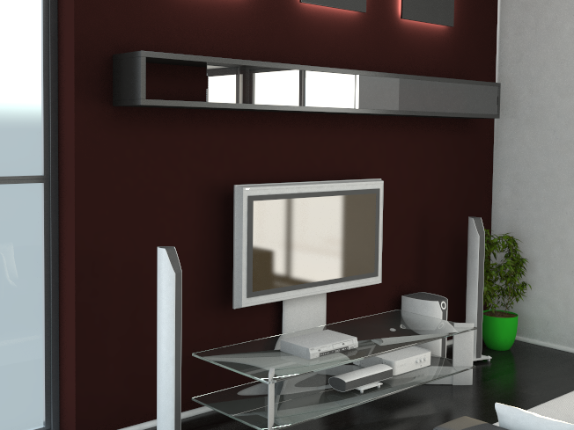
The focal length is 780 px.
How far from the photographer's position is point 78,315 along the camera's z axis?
448 cm

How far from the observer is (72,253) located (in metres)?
4.45

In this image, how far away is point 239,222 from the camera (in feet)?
16.5

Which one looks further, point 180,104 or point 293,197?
point 293,197

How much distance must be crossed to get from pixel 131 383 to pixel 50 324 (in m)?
0.62

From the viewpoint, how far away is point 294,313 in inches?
219

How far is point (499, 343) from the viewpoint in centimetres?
678

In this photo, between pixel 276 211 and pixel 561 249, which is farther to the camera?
pixel 561 249

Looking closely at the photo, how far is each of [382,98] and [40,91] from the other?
2.47 m

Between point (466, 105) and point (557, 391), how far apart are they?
2299mm

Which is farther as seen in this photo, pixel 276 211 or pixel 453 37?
pixel 453 37

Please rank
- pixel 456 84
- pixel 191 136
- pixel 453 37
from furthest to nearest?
pixel 453 37 > pixel 456 84 > pixel 191 136

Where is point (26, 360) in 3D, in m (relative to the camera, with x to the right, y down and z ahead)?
(-1.52, 0.85, 4.51)

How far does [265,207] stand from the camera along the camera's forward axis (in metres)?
5.13

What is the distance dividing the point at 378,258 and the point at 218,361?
5.60 ft

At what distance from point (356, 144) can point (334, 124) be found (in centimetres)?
29

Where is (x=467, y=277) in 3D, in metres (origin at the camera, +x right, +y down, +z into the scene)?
(1.47, 0.51, 6.49)

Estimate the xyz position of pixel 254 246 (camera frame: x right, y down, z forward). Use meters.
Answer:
(-0.21, 0.21, 5.10)

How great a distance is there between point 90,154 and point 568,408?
356 centimetres

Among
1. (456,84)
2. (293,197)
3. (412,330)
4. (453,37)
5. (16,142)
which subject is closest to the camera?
(16,142)

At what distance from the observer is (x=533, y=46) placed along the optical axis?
272 inches

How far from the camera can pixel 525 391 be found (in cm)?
575

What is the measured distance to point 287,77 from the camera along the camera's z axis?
198 inches
